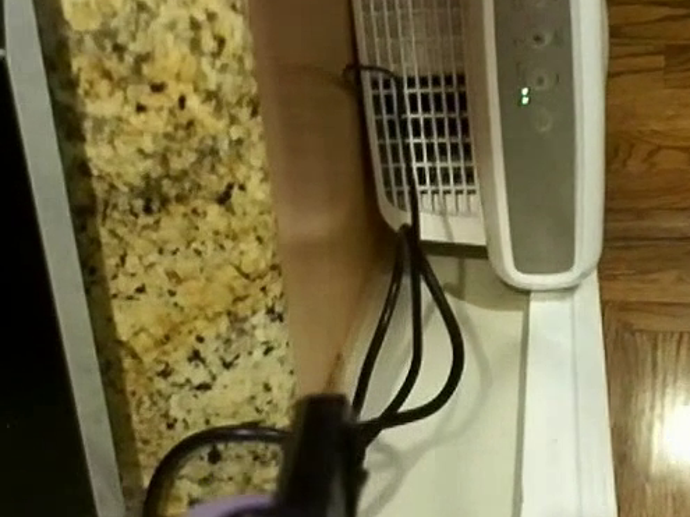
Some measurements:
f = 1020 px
Q: The white appliance at x=540, y=195 is how far from the camera? Answer in a sentence.
A: In camera coordinates, the white appliance at x=540, y=195 has a depth of 99.4 centimetres.
Q: Camera-to-point x=312, y=496 range? Answer in a sentence.
A: Point x=312, y=496 is at a depth of 12.6 centimetres.
Q: how far away is point x=664, y=464 from the camera in this shot
Answer in a sentence.
A: Point x=664, y=464 sits 164.2 centimetres from the camera.
Q: I'd like to know which is nearer the camera: point x=513, y=110 or point x=110, y=328. Answer in a sentence.
A: Looking at point x=513, y=110 and point x=110, y=328, what sits nearer the lens is point x=110, y=328.
